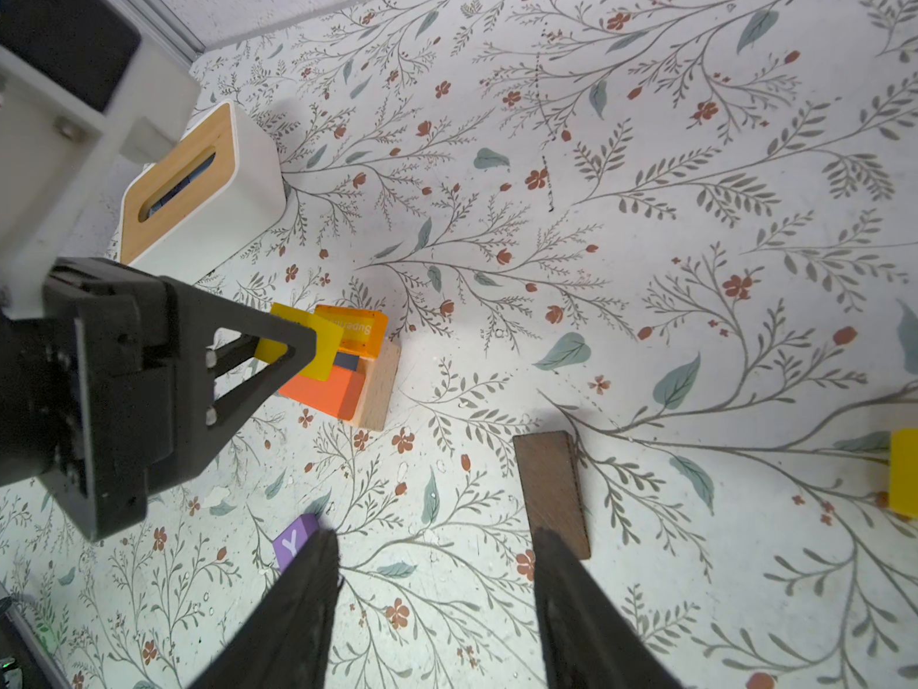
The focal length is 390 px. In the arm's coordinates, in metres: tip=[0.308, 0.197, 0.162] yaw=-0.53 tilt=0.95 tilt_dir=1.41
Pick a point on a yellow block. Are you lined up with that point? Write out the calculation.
Yellow block: at (328, 333)
Spot straight below the gripper: (551, 523)
Gap right in the image ~ -0.100 m
Gap up in the image ~ 0.096 m
Image right, in the arm's axes = (cos(yaw), sin(yaw)) = (cos(-0.53), sin(-0.53)) = (0.863, -0.506)
Image up, in the arm's axes = (-sin(yaw), cos(yaw)) = (0.506, 0.863)
Move = gap right * image right + gap up * image up = -0.100 * (0.863, -0.506) + 0.096 * (0.506, 0.863) = (-0.038, 0.133) m
New position = tip + move = (0.308, 0.197) + (-0.038, 0.133) = (0.270, 0.330) m
Distance to move = sqrt((-0.038)**2 + 0.133**2) = 0.138 m
Lined up (within 0.02 m)? 0.138 >= 0.02, so no
